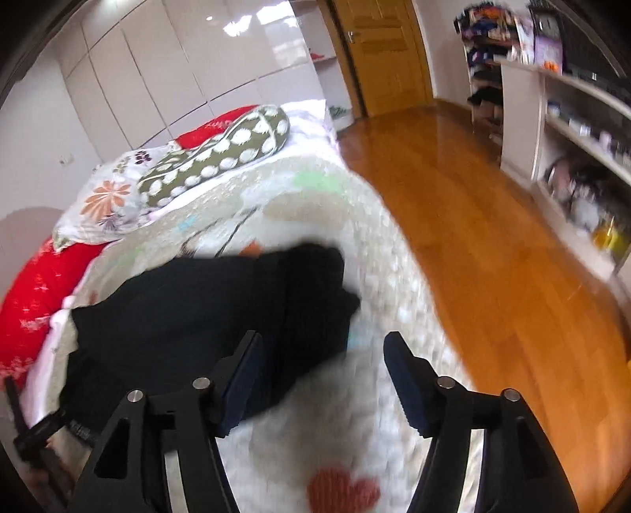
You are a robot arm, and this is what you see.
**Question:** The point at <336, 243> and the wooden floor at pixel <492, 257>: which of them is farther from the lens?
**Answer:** The wooden floor at pixel <492, 257> is the more distant one.

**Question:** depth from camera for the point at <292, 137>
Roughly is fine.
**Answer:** Its depth is about 57 cm.

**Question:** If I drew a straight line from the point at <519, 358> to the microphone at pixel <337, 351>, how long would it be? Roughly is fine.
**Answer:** I don't see a microphone.

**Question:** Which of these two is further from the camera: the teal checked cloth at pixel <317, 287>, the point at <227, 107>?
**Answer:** This image doesn't seem to have a teal checked cloth in it.

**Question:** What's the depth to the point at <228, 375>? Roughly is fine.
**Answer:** Somewhere near 8 cm.

